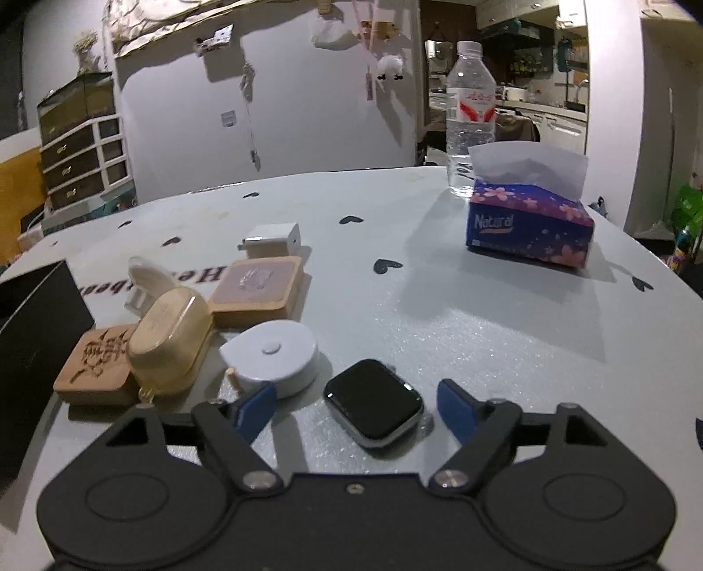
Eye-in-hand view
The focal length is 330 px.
Of the surface at <315, 420> and the surface at <380, 124>, the shallower in depth is the surface at <315, 420>.
The depth of the surface at <555, 295> is 22.0 cm.
Out of the surface at <544, 403> and the surface at <313, 100>, the one further from the camera is the surface at <313, 100>.
The distance between the camera and the surface at <105, 404> comes out to 14.7 cm.
